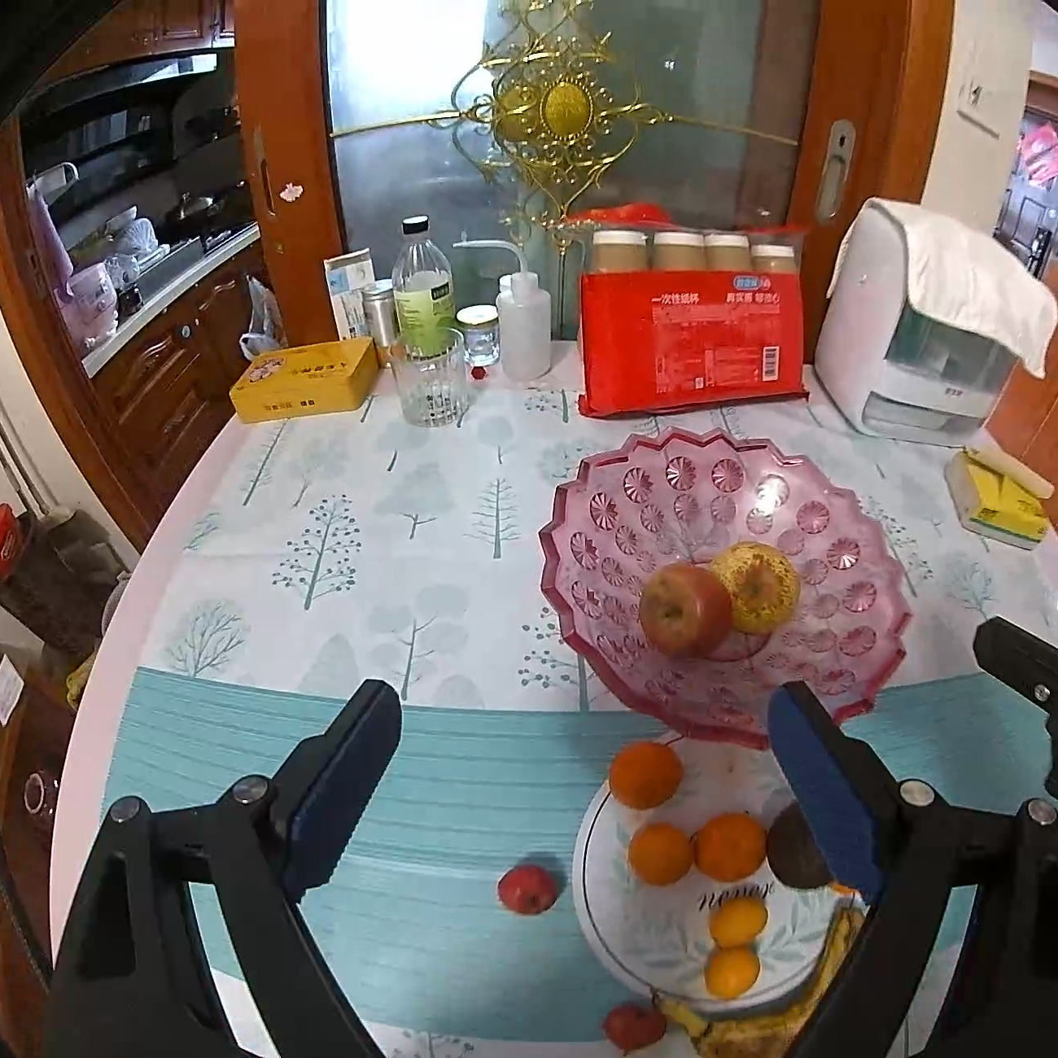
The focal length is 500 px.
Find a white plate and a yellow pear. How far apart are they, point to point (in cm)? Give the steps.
White plate: pixel (647, 920), depth ~ 24.2 cm
Yellow pear: pixel (758, 588), depth ~ 33.7 cm
Difference across the image ~ 21.5 cm
Depth difference = 33.7 - 24.2 = 9.5 cm
Straight-line distance = sqrt(difference across the image**2 + depth difference**2) = sqrt(21.5**2 + 9.5**2) = 23.5 cm
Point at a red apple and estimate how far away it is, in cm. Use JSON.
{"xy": [684, 609], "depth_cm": 31.5}
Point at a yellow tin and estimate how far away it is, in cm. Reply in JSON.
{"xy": [304, 378], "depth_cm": 50.4}
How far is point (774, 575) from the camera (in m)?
0.336
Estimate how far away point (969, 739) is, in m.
0.306
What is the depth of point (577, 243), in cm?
43.4
